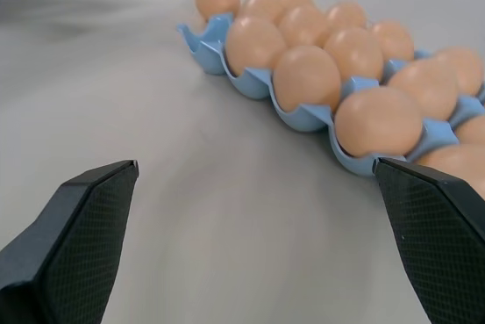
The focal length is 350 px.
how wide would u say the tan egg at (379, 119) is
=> The tan egg at (379, 119) is approximately 1.7in in width.
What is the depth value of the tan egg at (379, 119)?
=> The tan egg at (379, 119) lies at roughly 6.9in from the camera.
